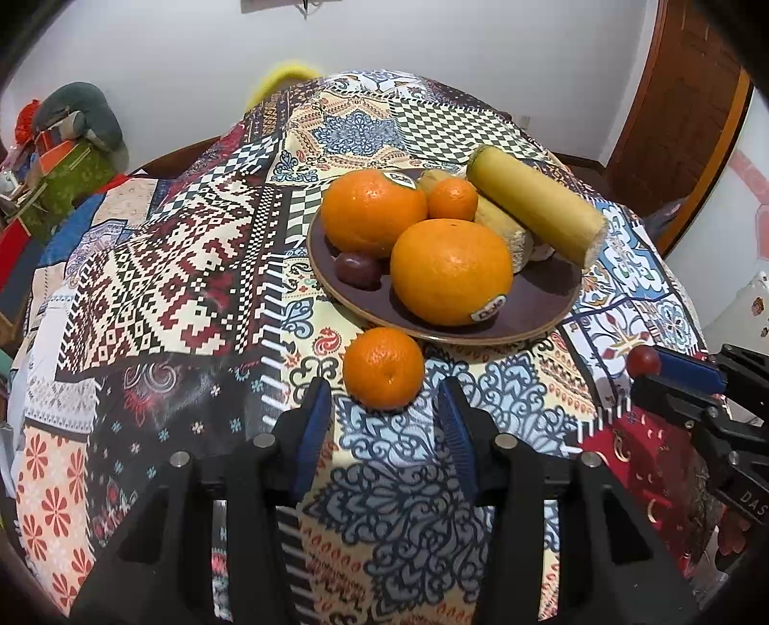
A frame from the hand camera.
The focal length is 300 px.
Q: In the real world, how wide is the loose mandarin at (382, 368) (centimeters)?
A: 3.6cm
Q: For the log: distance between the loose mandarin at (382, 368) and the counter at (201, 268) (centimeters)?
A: 13.2cm
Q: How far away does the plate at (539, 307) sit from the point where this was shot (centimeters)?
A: 16.0cm
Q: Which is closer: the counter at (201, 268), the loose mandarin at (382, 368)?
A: The loose mandarin
